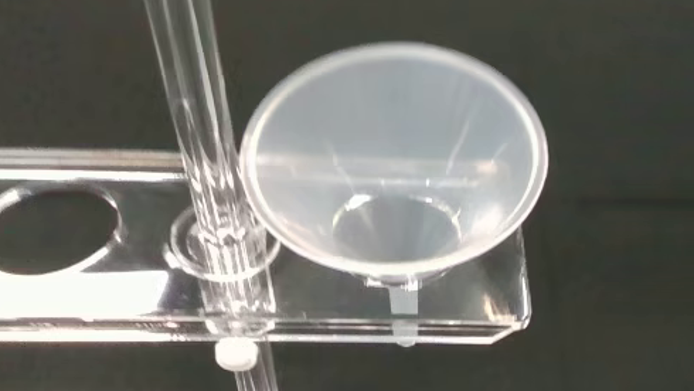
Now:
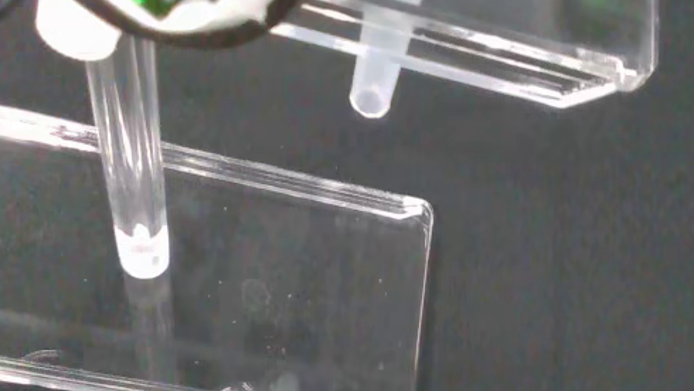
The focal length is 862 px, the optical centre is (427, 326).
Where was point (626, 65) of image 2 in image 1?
[516, 318]
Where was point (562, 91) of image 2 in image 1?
[489, 336]
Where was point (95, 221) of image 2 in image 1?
out of view
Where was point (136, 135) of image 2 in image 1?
out of view
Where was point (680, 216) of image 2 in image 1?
[657, 368]
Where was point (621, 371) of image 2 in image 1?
out of view
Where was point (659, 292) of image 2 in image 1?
out of view
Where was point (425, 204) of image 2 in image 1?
out of view
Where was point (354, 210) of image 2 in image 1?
out of view
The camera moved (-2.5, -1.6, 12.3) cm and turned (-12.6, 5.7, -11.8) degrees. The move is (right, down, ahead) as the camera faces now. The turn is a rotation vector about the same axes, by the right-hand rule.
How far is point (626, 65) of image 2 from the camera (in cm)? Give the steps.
Same point in image 1: (516, 318)
Lens distortion: small
Without the rotation = (516, 318) rotated by (12.6, -5.7, 11.8) degrees = (451, 137)
Disparity in x = 451 - 626 = -175 px
Pixels from centre = 451 - 427 = 24 px
Depth = (focal length × move right - pixels from centre × move ahead) / disparity = (862 × (-2.5) - 24 × 12.3) / (-175) = (-2155 - 295.2) / (-175) = -2450.2 / (-175) = 14.0 cm
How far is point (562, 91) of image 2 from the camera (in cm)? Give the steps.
Same point in image 1: (489, 336)
Lens distortion: small
Without the rotation = (489, 336) rotated by (12.6, -5.7, 11.8) degrees = (420, 149)
Disparity in x = 420 - 562 = -142 px
Pixels from centre = 420 - 427 = -7 px
Depth = (focal length × move right - pixels from centre × move ahead) / disparity = (862 × (-2.5) - (-7) × 12.3) / (-142) = (-2155 - (-86.1)) / (-142) = -2068.9 / (-142) = 14.6 cm
